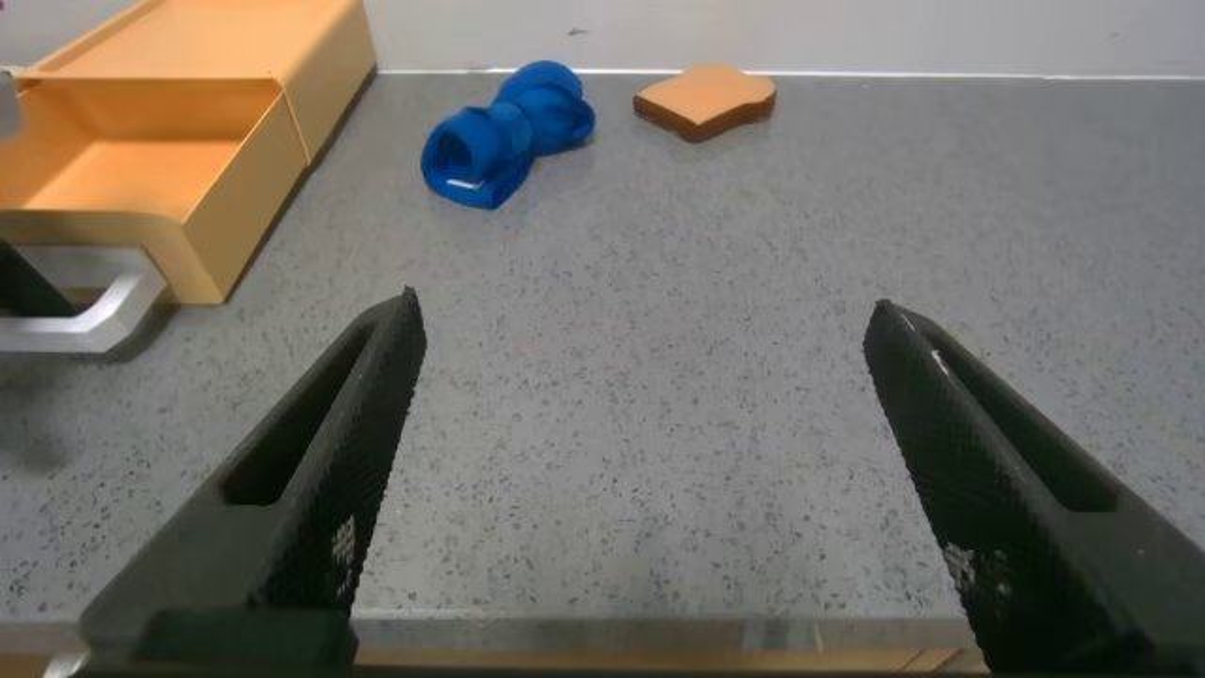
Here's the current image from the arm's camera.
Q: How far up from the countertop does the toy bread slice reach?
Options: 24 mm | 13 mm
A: 24 mm
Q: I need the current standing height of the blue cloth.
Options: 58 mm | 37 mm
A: 58 mm
